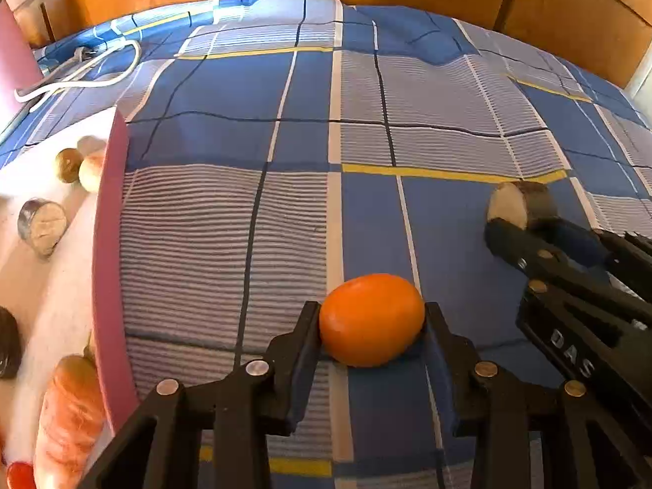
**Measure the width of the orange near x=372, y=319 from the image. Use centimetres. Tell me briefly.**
Measured across, the orange near x=372, y=319 comes to 4 centimeters.

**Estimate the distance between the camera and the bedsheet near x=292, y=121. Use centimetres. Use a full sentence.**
The range from the camera to the bedsheet near x=292, y=121 is 20 centimeters.

